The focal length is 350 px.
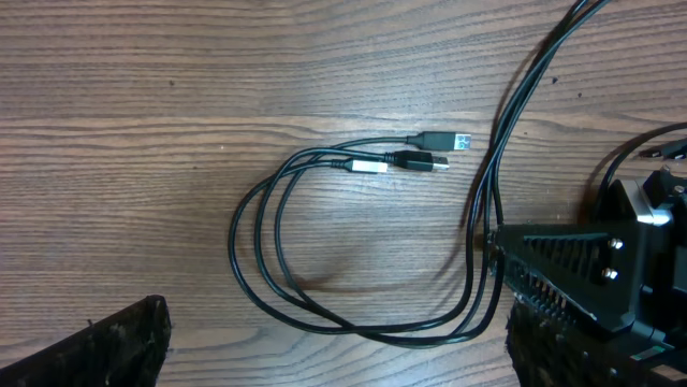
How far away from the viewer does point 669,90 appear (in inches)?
11.28

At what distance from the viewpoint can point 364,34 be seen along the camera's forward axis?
26.7 centimetres

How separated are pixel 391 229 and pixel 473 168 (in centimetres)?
8.2

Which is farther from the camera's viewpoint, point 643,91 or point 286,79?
point 643,91

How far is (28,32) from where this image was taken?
9.86 inches

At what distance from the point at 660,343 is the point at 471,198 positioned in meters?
0.139

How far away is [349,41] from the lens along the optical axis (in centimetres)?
26.6

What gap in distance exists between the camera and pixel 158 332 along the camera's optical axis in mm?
89

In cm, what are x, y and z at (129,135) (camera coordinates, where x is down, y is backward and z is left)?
(-4.3, -25.8, 16.0)

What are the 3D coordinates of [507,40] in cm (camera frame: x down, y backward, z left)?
(-12.2, -27.5, -12.9)

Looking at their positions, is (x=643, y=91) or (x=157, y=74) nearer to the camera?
(x=157, y=74)

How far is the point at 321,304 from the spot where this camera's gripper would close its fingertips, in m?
0.186

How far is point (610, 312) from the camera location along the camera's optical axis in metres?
0.180

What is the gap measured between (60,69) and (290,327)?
0.842 ft

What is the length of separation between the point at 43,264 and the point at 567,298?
1.182 ft

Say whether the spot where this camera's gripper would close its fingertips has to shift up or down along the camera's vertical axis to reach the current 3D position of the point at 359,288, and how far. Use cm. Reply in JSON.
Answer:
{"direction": "down", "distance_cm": 4.1}

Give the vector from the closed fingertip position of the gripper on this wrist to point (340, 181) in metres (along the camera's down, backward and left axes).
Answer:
(-0.044, -0.174, 0.002)

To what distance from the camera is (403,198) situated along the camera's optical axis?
273 mm

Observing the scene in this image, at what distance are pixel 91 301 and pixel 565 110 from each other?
39.9 cm

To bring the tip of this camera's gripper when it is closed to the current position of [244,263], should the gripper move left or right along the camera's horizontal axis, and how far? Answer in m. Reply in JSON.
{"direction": "left", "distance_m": 0.076}

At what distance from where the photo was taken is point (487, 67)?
27.5cm

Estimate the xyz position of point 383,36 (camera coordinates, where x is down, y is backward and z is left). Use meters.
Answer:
(-0.122, -0.268, -0.030)

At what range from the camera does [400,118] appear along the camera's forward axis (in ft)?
0.889

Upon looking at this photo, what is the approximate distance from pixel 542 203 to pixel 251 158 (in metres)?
0.234
